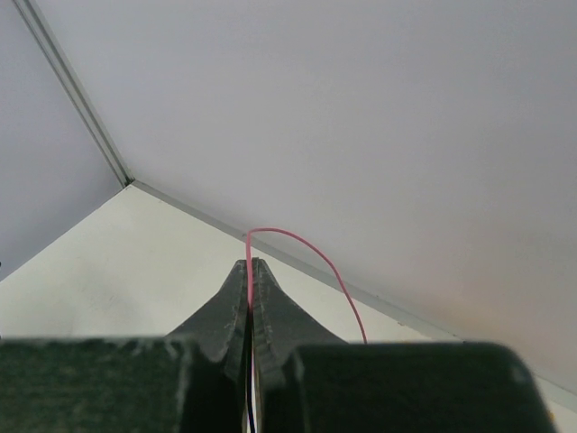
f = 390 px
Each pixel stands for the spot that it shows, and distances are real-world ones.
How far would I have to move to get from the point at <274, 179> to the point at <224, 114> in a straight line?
4.6 inches
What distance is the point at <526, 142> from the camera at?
12.8 inches
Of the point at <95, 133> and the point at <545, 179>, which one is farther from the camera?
The point at <95, 133>
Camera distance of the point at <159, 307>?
25.3 inches
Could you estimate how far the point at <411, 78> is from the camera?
13.7 inches
